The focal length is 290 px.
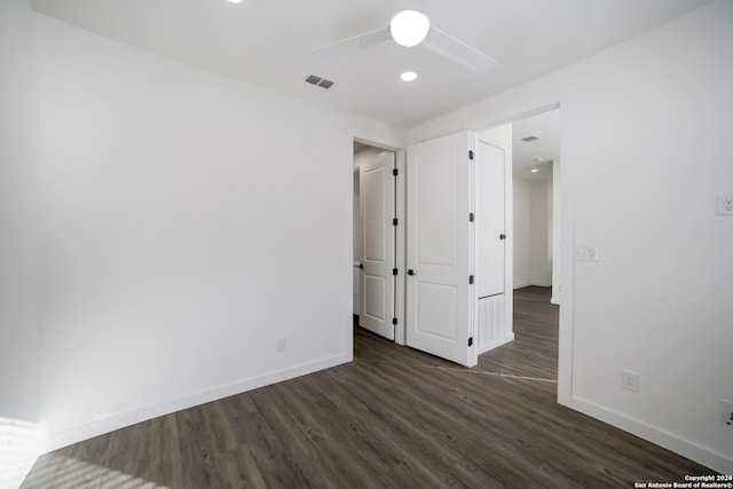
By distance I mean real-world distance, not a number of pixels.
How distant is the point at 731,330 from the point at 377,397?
2274mm

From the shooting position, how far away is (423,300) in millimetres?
3439

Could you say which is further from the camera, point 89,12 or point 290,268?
point 290,268

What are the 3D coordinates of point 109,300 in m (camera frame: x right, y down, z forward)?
(-1.77, 0.39, 2.02)

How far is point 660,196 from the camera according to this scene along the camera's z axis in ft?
6.27

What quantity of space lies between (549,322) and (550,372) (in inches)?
81.7

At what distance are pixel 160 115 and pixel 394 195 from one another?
2483 millimetres

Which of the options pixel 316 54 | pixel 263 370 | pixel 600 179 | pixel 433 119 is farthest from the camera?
pixel 433 119

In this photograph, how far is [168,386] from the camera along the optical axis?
223 centimetres

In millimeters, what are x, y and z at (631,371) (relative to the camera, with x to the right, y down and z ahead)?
(1830, 878, 2027)

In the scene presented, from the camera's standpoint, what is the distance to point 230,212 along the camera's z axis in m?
2.50

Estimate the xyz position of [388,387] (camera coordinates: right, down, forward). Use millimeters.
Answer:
(200, 1283, 2631)

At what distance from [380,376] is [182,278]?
6.41 feet

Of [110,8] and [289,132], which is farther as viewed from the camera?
[289,132]

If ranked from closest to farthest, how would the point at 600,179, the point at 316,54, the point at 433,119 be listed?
1. the point at 316,54
2. the point at 600,179
3. the point at 433,119

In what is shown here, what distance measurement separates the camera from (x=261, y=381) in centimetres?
264

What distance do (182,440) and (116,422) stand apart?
0.54 m

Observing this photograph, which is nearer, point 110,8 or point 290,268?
point 110,8

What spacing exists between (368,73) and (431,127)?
128 cm

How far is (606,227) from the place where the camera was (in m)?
2.14

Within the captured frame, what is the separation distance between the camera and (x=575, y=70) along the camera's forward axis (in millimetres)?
2293

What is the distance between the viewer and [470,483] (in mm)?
1570

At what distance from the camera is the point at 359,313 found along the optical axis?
4711 millimetres
